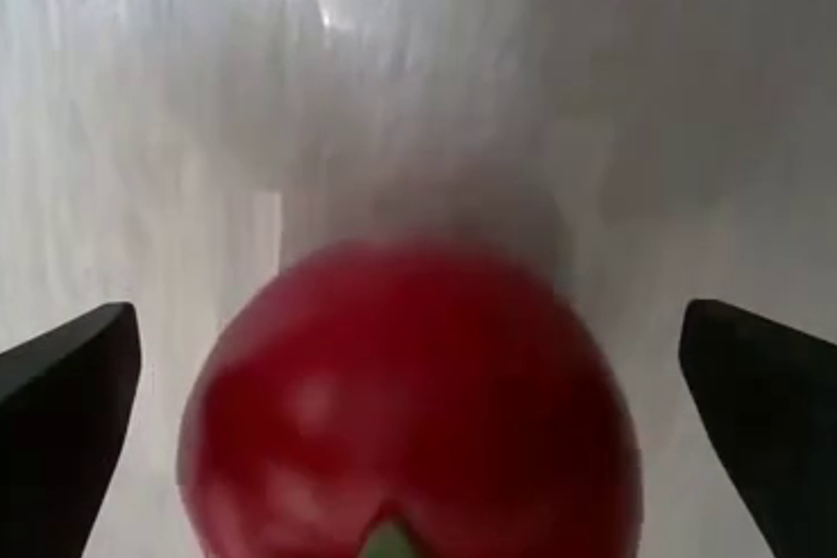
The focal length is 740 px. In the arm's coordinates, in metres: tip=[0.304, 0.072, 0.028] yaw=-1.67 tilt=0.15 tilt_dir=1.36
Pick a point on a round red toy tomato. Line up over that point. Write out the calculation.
Round red toy tomato: at (409, 420)
Where the gripper would land: (410, 339)
Gap right in the picture ≈ 0.001 m
Gap up in the picture ≈ 0.000 m
Picture right, in the arm's axes = (cos(yaw), sin(yaw)) = (cos(-1.67), sin(-1.67)) = (-0.099, -0.995)
Picture up, in the arm's axes = (-sin(yaw), cos(yaw)) = (0.995, -0.099)
Move = gap right × picture right + gap up × picture up = 0.001 × (-0.099, -0.995) + 0.000 × (0.995, -0.099) = (0.000, -0.001) m
New position = tip + move = (0.304, 0.072) + (0.000, -0.001) = (0.304, 0.071) m
Distance to move = √(0.000² + (-0.001)²) = 0.001 m
Lined up already (within 0.02 m)? 0.001 < 0.02, so yes
